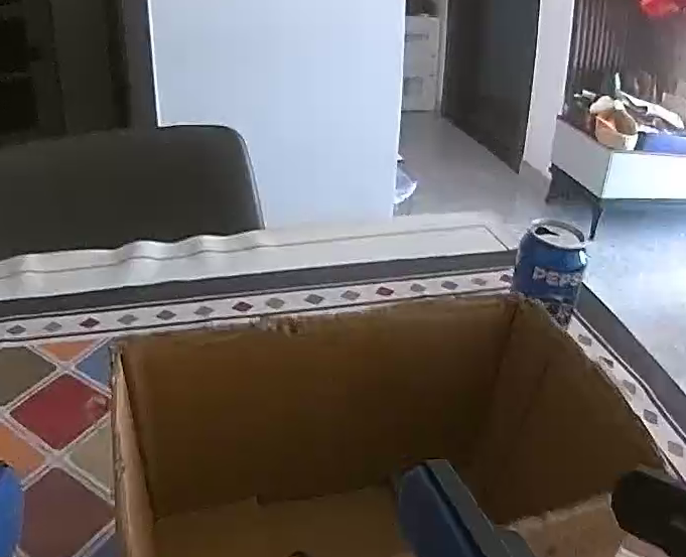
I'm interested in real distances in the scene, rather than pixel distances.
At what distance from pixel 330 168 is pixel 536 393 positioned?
125.6 centimetres

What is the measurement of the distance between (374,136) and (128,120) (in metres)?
0.605

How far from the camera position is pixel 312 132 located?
1.480 m

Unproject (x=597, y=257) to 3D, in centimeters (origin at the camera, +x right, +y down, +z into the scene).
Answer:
(100.5, -8.9, 228.5)

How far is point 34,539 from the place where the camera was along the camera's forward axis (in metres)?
0.339

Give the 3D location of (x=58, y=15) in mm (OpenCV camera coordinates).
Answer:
(-677, -672, 1330)

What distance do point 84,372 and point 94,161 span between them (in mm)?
295

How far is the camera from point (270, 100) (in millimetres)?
1403

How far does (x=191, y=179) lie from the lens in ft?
2.329

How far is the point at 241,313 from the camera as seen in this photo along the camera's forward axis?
1.894ft

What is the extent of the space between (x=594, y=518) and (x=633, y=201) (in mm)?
2424

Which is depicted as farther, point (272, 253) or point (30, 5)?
point (30, 5)

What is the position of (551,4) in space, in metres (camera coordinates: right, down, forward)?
(0.964, -1.184, 2.438)

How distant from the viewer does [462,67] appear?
346.3cm

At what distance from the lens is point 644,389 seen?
0.515 metres

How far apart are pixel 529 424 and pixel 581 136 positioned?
225.9 centimetres

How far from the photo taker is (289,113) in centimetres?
143.5

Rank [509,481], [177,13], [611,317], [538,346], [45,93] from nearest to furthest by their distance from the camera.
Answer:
[538,346], [509,481], [611,317], [177,13], [45,93]

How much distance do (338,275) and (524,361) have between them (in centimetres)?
31.7

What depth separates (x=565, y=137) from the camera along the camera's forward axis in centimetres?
244.3

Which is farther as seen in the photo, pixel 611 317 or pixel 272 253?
pixel 272 253

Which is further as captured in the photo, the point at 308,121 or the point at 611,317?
the point at 308,121

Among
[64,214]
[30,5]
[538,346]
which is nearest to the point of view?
[538,346]
